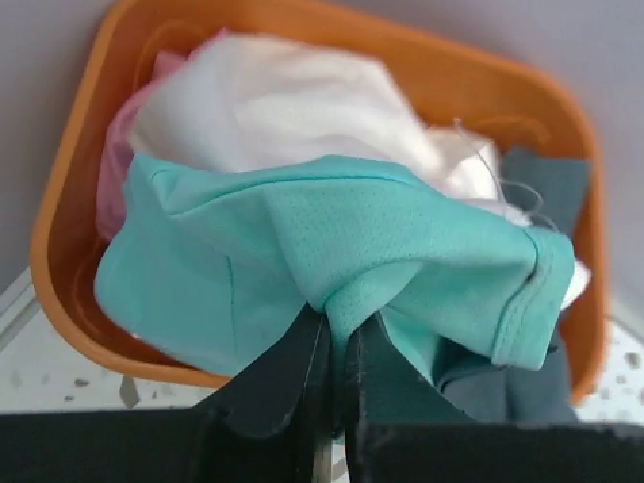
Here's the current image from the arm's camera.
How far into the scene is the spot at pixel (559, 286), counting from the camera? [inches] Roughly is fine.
Approximately 5 inches.
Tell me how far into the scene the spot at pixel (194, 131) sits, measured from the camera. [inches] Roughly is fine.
Approximately 14 inches.
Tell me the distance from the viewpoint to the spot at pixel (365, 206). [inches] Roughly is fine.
Approximately 5 inches.
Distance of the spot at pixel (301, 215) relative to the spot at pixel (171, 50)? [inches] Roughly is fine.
Approximately 13 inches.
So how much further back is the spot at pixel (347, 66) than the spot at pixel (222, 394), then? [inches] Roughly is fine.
Approximately 13 inches.
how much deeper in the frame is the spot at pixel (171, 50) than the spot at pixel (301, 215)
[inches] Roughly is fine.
Approximately 11 inches.
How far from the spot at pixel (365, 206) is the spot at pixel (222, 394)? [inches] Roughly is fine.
Approximately 2 inches.
